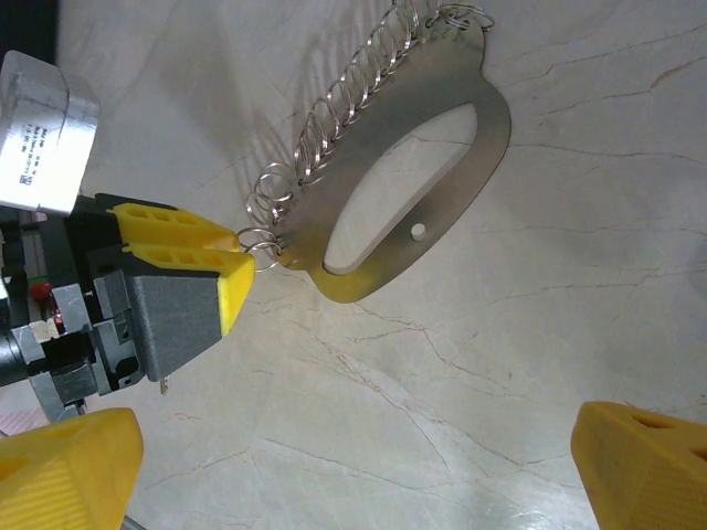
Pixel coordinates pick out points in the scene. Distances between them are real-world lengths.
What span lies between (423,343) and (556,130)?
9.9 centimetres

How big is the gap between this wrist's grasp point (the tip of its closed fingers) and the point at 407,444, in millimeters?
109

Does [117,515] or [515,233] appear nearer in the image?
[117,515]

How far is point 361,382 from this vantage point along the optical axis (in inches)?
8.16

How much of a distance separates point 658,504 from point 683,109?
0.401 feet

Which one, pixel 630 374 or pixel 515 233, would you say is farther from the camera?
pixel 515 233

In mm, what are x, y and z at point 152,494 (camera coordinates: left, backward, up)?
(147, -324, -171)

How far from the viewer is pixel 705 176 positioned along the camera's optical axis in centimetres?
13.1

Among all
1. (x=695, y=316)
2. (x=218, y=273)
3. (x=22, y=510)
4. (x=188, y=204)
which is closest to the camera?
(x=22, y=510)

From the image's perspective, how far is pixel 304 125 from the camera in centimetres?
24.2

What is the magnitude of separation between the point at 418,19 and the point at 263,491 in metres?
0.260

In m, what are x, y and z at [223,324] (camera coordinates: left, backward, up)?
(0.057, -0.197, -0.026)

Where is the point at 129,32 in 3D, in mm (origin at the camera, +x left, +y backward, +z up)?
(200, -393, 214)

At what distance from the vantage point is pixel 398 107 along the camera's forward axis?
0.202 m

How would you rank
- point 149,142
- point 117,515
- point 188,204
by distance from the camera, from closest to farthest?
point 117,515
point 188,204
point 149,142

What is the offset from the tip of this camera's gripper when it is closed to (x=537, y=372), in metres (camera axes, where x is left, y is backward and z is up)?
(-0.067, -0.065, -0.004)

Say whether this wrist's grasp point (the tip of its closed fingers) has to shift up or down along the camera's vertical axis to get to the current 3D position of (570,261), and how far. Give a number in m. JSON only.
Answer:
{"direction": "up", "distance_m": 0.037}

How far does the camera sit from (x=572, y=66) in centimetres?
15.6

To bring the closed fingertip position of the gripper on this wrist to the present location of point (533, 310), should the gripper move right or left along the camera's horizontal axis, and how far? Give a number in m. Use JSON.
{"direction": "right", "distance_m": 0.067}

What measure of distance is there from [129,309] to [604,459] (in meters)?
0.164

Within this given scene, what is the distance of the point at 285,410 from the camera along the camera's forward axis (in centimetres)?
23.9

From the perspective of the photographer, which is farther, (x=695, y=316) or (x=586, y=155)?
(x=586, y=155)

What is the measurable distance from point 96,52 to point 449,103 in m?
0.423

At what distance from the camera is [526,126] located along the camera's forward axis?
16.5cm

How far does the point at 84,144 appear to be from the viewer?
0.142m

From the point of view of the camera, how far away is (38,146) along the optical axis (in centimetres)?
13.5

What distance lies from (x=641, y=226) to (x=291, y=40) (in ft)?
0.685
